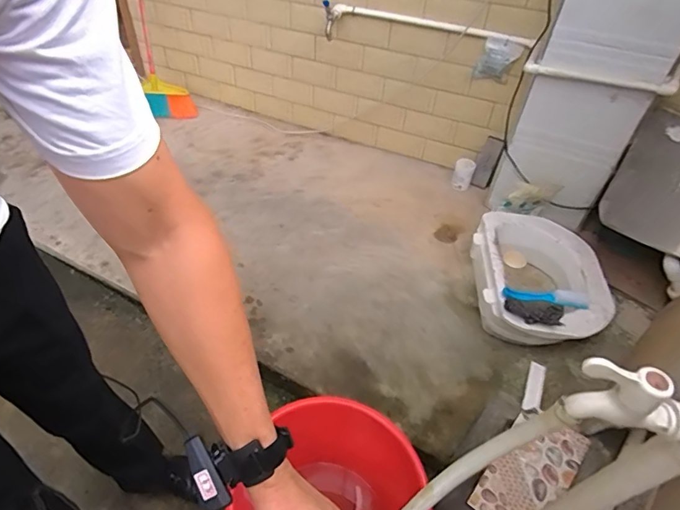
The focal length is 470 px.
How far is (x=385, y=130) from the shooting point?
1958mm

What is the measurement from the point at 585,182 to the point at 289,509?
1571 millimetres

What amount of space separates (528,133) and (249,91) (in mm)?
1198

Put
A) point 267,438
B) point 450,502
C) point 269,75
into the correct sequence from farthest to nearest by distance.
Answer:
point 269,75
point 450,502
point 267,438

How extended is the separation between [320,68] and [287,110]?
272mm

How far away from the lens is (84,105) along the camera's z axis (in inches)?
10.87

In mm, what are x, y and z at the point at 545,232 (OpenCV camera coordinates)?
(652, -72, 1563)

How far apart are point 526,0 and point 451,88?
1.187ft

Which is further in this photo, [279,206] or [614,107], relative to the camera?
[279,206]

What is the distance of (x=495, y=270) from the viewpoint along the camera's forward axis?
141.1 cm

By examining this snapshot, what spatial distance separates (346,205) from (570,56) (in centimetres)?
83.4

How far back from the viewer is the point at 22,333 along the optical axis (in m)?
0.598

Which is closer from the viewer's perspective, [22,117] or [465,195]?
[22,117]

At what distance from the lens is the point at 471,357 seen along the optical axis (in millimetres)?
1388

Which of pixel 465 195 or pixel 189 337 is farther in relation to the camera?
pixel 465 195

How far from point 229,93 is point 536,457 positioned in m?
1.875

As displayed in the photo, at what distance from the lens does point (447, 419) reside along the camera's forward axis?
48.78 inches

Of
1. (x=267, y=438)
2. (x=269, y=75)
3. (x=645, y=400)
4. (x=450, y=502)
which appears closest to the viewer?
(x=645, y=400)

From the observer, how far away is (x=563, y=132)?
1.558 m

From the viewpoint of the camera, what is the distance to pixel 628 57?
1.360 metres

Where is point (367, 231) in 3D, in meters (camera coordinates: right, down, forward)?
(0.094, -0.086, 1.706)

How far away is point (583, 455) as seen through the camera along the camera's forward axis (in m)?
1.188

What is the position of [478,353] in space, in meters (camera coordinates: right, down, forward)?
(0.398, 0.286, 1.399)
